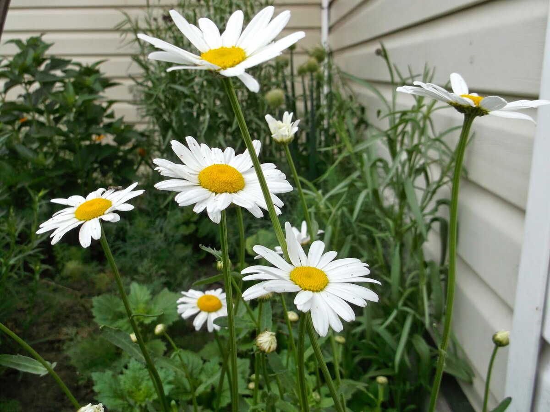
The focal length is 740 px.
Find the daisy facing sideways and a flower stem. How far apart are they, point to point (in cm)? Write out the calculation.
Daisy facing sideways: pixel (226, 44), depth ≈ 34.2 cm
Flower stem: pixel (255, 161), depth ≈ 32.5 cm
Difference in the image plane ≈ 5.7 cm
Depth difference = 34.2 - 32.5 = 1.7 cm
Straight-line distance = sqrt(difference in the image plane^2 + depth difference^2) = sqrt(5.7^2 + 1.7^2) = 5.9 cm
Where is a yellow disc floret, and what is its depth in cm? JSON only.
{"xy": [221, 179], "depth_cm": 36.7}
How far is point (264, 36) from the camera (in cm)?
33.3
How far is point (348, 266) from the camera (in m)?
0.360
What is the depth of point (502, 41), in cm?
54.8
